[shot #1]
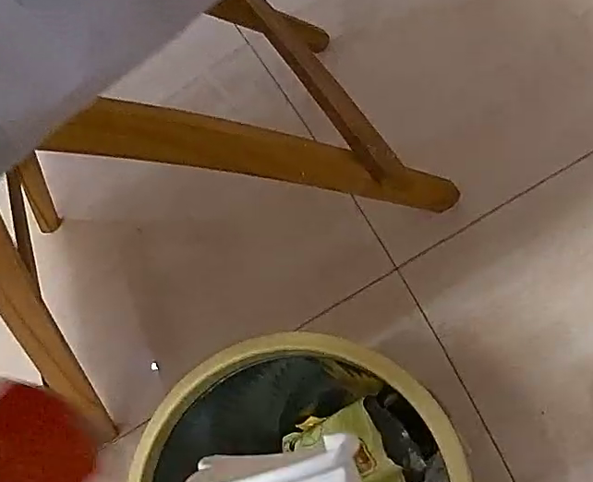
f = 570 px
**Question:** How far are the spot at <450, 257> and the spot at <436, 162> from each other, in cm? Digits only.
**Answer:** 12.3

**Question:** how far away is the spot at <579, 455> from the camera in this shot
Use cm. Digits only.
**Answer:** 46.4

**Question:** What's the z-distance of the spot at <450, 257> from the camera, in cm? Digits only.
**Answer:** 59.5

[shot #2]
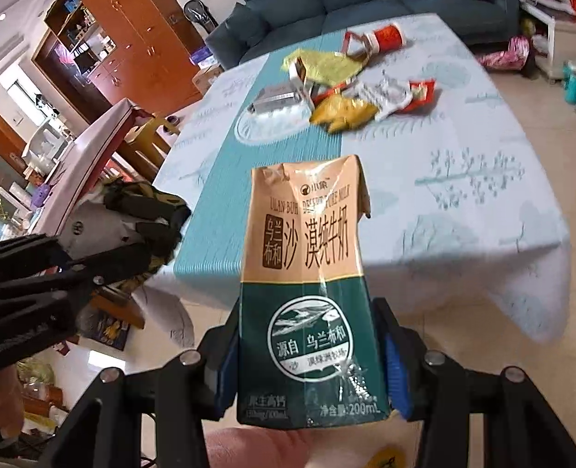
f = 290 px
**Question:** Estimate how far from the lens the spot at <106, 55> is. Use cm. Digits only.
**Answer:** 215.8

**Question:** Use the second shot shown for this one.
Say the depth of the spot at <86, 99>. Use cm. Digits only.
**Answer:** 314.2

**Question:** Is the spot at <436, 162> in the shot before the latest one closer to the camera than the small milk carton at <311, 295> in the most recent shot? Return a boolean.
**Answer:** False

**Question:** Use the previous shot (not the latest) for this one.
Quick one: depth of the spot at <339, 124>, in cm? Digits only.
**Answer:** 52.0

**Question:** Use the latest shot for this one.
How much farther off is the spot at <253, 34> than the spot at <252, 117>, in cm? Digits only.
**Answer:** 115.5

